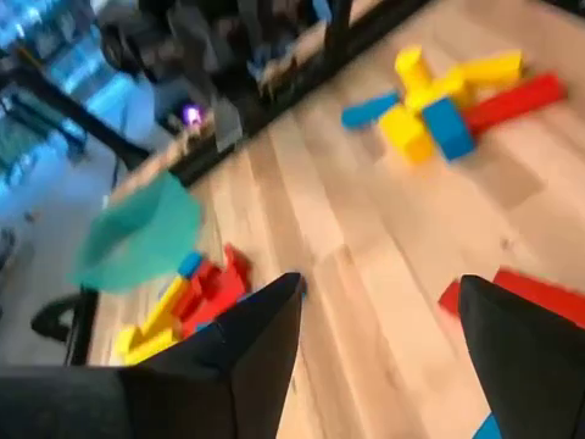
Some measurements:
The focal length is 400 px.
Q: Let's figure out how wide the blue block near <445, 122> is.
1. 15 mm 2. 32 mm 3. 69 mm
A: 2. 32 mm
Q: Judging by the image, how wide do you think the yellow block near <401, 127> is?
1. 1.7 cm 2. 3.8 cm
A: 2. 3.8 cm
